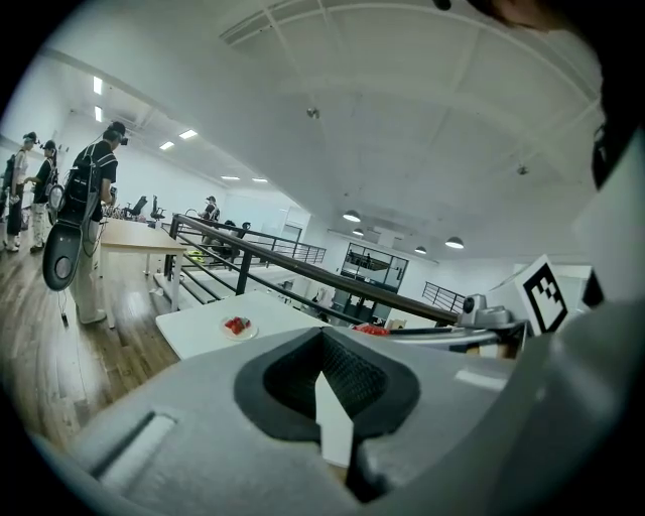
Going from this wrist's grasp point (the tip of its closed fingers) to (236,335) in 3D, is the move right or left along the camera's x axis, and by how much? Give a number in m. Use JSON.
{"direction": "left", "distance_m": 0.316}

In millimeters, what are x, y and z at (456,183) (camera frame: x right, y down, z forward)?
(3308, -1745, 2806)

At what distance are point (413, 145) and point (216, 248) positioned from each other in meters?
4.613

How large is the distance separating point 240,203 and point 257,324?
282.01 inches

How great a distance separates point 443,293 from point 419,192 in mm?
4443

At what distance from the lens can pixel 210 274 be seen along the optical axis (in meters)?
1.254

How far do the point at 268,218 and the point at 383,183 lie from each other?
4596 mm

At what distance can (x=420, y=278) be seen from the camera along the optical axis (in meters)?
7.449

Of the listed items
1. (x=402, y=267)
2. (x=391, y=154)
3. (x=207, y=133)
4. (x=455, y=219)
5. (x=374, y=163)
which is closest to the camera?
(x=207, y=133)

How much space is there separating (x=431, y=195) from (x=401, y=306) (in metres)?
4.435

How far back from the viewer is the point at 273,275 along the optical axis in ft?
13.598

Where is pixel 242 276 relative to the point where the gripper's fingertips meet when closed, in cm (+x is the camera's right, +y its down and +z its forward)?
(-62.9, 11.9, 101.0)

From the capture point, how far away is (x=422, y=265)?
7392mm

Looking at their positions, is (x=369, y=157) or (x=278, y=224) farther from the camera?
(x=278, y=224)

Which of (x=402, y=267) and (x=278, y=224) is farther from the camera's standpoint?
(x=402, y=267)

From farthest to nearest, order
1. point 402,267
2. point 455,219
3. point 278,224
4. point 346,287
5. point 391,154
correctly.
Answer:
1. point 402,267
2. point 278,224
3. point 455,219
4. point 391,154
5. point 346,287

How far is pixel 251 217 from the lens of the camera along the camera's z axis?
20.431 ft

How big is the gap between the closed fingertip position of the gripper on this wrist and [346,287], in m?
0.781

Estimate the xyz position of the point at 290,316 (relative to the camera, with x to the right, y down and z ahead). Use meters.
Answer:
(-0.158, 0.324, 0.753)

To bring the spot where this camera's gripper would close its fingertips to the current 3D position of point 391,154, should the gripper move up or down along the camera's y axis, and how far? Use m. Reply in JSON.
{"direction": "up", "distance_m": 2.321}

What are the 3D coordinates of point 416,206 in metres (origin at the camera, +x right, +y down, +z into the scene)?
(3.201, -1.638, 4.487)

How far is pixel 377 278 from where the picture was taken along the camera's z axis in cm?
816.3

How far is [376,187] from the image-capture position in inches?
173.72

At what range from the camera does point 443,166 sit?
2.562 metres

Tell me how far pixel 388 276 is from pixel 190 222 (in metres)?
8.546

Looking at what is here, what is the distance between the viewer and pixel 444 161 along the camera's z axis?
2424 mm

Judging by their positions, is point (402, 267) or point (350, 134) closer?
point (350, 134)
